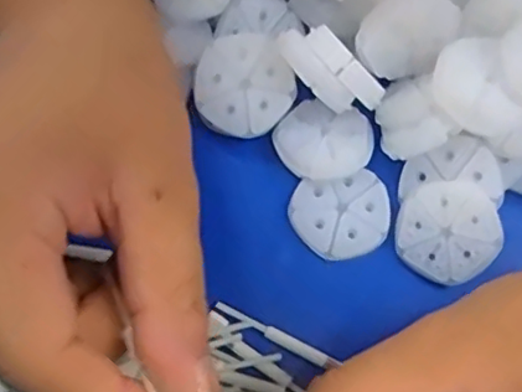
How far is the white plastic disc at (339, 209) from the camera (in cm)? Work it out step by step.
Edges: (287, 214), (390, 214)
Real size ≈ 4.0 cm
Apparent size = 390 - 287 = 103 px
Focal length ≈ 700 px
Distance from the camera = focal length * real size / apparent size = 700 * 4.0 / 103 = 27.2 cm
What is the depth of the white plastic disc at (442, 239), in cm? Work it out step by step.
Edges: (394, 232), (503, 232)
Real size ≈ 4.2 cm
Apparent size = 503 - 394 = 109 px
Distance from the camera = focal length * real size / apparent size = 700 * 4.2 / 109 = 27.0 cm
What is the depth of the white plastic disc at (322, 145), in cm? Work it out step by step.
Edges: (272, 139), (374, 139)
Real size ≈ 4.1 cm
Apparent size = 374 - 272 = 102 px
Distance from the camera = focal length * real size / apparent size = 700 * 4.1 / 102 = 28.1 cm
